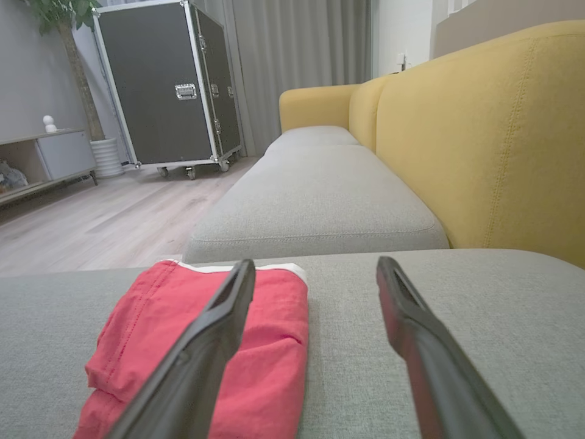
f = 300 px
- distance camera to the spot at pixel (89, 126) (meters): 3.10
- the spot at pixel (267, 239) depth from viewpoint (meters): 0.62
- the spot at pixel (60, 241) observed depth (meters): 1.63
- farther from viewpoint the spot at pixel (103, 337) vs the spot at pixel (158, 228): spot at pixel (158, 228)
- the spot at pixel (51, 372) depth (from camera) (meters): 0.25
